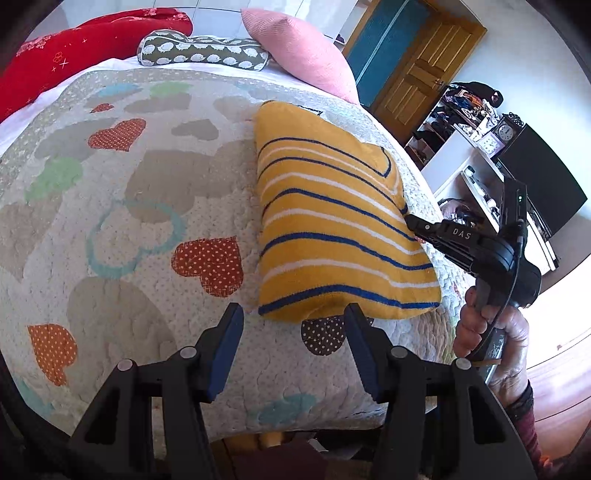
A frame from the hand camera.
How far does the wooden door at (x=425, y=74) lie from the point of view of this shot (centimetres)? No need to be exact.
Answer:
171
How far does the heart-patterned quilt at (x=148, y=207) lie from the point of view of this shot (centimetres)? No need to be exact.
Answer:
18
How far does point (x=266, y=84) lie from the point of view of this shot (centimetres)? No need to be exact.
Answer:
47
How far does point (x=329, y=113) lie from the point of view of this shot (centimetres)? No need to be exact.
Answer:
45
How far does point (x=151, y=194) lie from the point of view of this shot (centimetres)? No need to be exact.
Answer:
19
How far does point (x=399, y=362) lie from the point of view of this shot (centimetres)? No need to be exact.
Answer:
7
